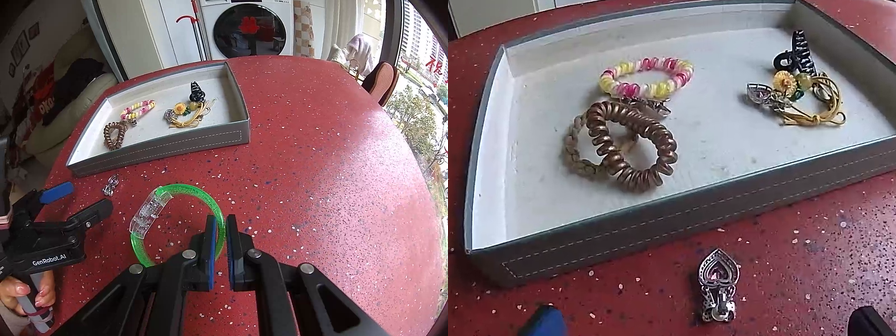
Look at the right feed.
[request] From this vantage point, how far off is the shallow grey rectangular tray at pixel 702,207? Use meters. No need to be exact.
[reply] ~0.15 meters
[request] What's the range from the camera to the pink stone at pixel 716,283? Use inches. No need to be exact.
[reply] ~6 inches
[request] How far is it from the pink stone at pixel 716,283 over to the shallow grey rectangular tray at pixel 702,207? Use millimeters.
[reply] ~34 millimeters
